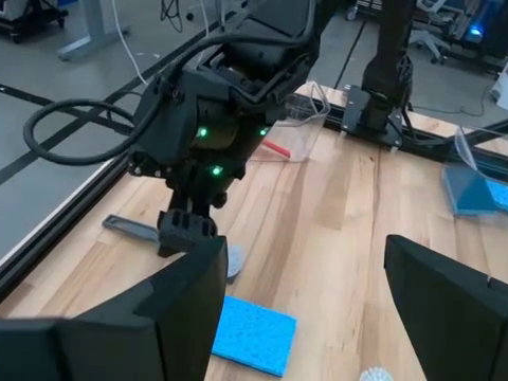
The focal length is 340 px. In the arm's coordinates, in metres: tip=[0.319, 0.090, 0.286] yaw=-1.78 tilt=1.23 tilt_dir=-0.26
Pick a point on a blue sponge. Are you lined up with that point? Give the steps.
Blue sponge: pixel (255, 332)
Going straight down, the gripper lands: below the image
Offset right in the image ≈ 0.007 m
Offset up in the image ≈ 0.114 m
Image right, in the arm's axes = (cos(yaw), sin(yaw)) = (cos(-1.78), sin(-1.78)) = (-0.208, -0.978)
Image up, in the arm's axes = (-sin(yaw), cos(yaw)) = (0.978, -0.208)
Move = offset right × image right + offset up × image up = 0.007 × (-0.208, -0.978) + 0.114 × (0.978, -0.208) = (0.110, -0.031) m
New position = tip + move = (0.319, 0.090) + (0.110, -0.031) = (0.429, 0.059) m
Distance to move = √(0.110² + (-0.031)²) = 0.114 m
Lined up (within 0.02 m)? 0.114 ≥ 0.02, so no
